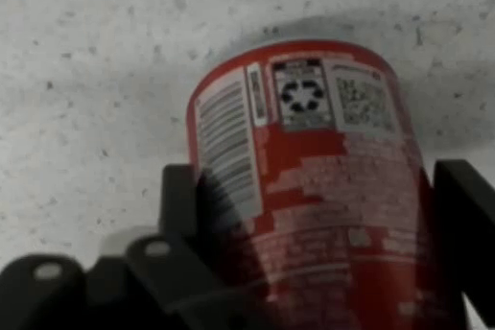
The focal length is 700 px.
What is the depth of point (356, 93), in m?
0.16
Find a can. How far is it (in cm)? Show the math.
Location: (307, 163)
Opposite edges: (209, 238), (427, 179)
Size in the image = √((427 − 209)² + (238 − 179)²) = 226 px
True size ≈ 5.0 cm
Depth = focal length × true size ÷ size in the image = 700 × 5.0 ÷ 226 = 15.5 cm
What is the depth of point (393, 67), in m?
0.19
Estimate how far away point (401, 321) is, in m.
0.13
